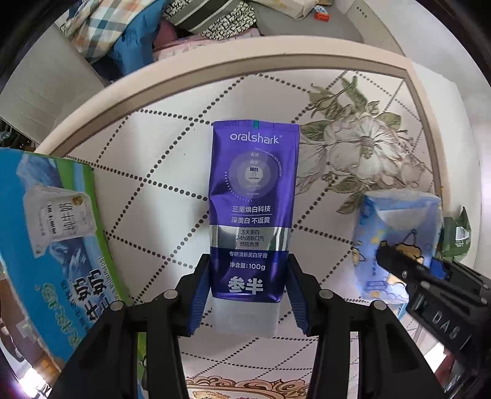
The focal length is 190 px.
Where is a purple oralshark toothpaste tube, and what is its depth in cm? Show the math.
Location: (253, 196)
Endpoints: (209, 208), (292, 214)
Size in the image = sqrt((292 - 209)^2 + (214 - 208)^2) = 83 px
Actual size: about 4.4 cm
Distance from the camera = focal length * actual size / size in the image = 190 * 4.4 / 83 = 10.1 cm
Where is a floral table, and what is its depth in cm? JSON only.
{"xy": [153, 172], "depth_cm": 11.6}
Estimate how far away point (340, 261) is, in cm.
12.5
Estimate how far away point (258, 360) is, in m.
0.13
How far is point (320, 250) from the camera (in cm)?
12.4
